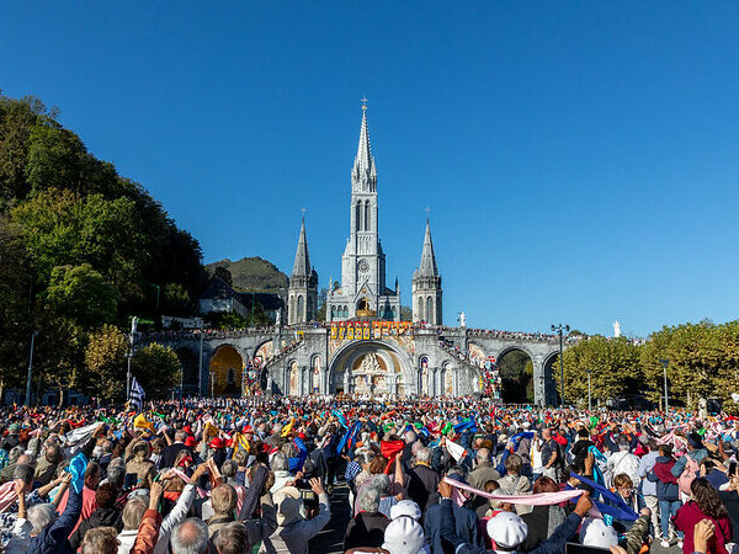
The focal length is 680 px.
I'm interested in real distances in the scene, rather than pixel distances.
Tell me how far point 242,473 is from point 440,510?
3.88 meters

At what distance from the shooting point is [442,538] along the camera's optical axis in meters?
5.85

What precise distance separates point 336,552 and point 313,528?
3.88m

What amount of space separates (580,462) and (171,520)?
762 centimetres

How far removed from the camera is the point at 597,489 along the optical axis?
6962mm

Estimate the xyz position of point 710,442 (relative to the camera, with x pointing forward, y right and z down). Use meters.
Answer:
(12.57, 6.17, 3.01)

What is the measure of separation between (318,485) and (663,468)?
6.24 meters

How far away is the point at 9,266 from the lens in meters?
46.2

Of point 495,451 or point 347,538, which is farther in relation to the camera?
point 495,451

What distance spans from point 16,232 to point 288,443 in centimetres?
5102

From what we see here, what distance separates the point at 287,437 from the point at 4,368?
28.4m

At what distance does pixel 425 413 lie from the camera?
30.1 meters

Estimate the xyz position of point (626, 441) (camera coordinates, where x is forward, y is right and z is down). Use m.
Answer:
(14.75, 5.49, 3.52)

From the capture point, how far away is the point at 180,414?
24.0 meters

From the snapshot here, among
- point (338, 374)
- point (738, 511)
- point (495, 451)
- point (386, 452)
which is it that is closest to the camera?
point (738, 511)

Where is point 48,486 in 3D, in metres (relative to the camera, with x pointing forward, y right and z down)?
(6.49, -3.14, 2.06)

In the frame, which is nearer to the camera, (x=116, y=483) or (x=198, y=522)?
(x=198, y=522)

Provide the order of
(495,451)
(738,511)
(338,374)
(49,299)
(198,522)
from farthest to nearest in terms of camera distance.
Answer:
(338,374), (49,299), (495,451), (738,511), (198,522)

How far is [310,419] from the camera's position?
21593 millimetres

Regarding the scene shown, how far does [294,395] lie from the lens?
5917 centimetres

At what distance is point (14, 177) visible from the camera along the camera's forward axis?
202ft

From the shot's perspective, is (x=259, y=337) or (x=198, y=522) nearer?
(x=198, y=522)

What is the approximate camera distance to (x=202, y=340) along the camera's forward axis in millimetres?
63909
